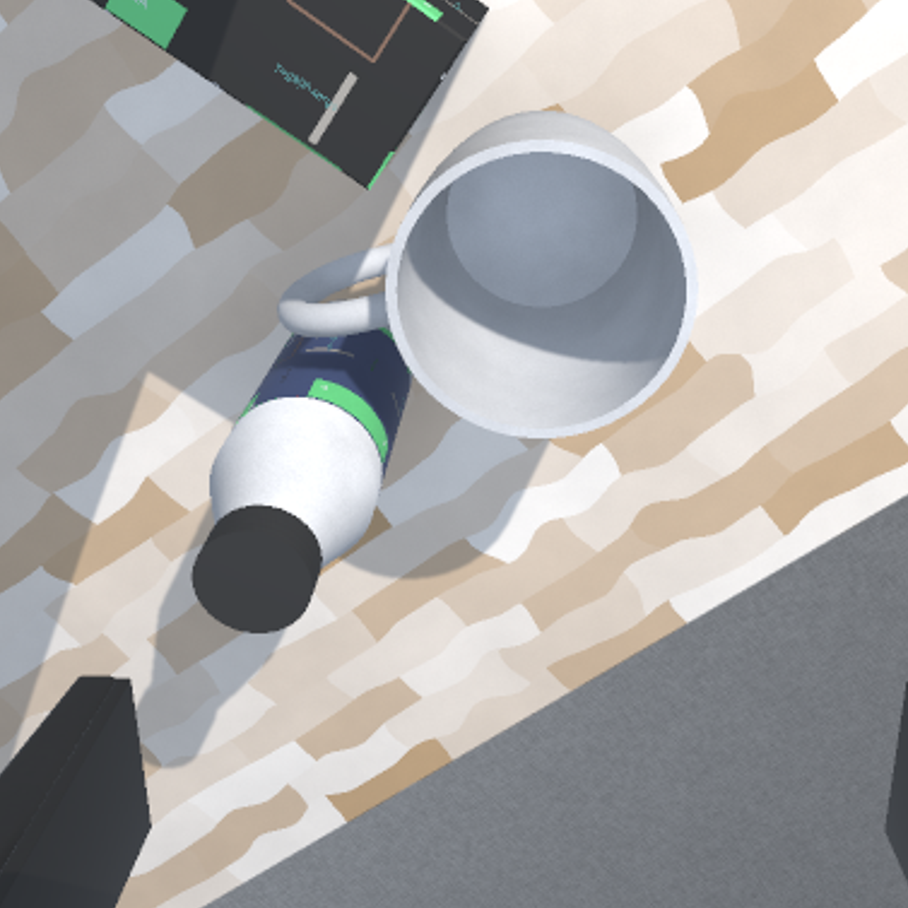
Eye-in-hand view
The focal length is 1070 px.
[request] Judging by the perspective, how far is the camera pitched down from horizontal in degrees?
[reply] 63
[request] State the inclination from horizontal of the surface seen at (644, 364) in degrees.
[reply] 89
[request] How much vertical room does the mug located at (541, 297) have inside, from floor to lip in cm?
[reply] 9
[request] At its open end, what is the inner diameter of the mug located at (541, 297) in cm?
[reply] 8
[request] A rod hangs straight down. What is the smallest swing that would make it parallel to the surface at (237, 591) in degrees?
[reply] 90
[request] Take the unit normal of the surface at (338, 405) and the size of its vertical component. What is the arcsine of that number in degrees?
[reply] 0
